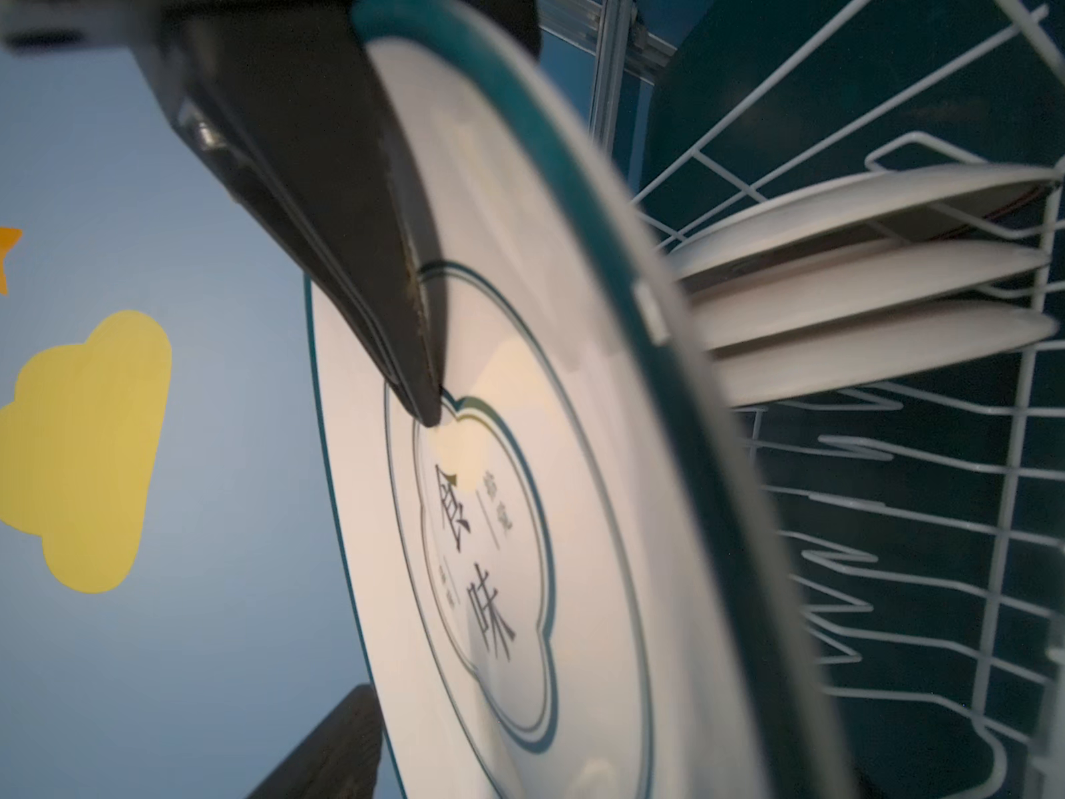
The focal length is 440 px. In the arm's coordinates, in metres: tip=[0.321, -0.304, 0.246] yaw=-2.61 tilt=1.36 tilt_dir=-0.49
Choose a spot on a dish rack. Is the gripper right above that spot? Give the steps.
Dish rack: at (975, 594)
Where the gripper would land: (551, 705)
Error right in the picture ≈ -0.021 m (as if seen from straight overhead; perspective puts the point's pixel right of the landing spot)
Error up in the picture ≈ 0.044 m
Picture right, in the arm's axes = (cos(yaw), sin(yaw)) = (cos(-2.61), sin(-2.61)) = (-0.862, -0.507)
Picture up, in the arm's axes = (-sin(yaw), cos(yaw)) = (0.507, -0.862)
Move = error right × picture right + error up × picture up = -0.021 × (-0.862, -0.507) + 0.044 × (0.507, -0.862) = (0.040, -0.027) m
Goal = tip + move = (0.321, -0.304) + (0.040, -0.027) = (0.361, -0.331) m
Distance to move = √(0.040² + (-0.027)²) = 0.048 m
Lined up (within 0.02 m)? 0.048 ≥ 0.02, so no
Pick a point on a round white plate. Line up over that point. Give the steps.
Round white plate: at (860, 278)
Where the gripper would land: (551, 705)
Error right in the picture ≈ 0.048 m
Error up in the picture ≈ 0.107 m
Picture right, in the arm's axes = (cos(yaw), sin(yaw)) = (cos(-2.61), sin(-2.61)) = (-0.862, -0.507)
Picture up, in the arm's axes = (-sin(yaw), cos(yaw)) = (0.507, -0.862)
Move = error right × picture right + error up × picture up = 0.048 × (-0.862, -0.507) + 0.107 × (0.507, -0.862) = (0.013, -0.117) m
Goal = tip + move = (0.321, -0.304) + (0.013, -0.117) = (0.334, -0.421) m
Distance to move = √(0.013² + (-0.117)²) = 0.118 m
Lined up before moving (within 0.02 m)? 0.118 ≥ 0.02, so no
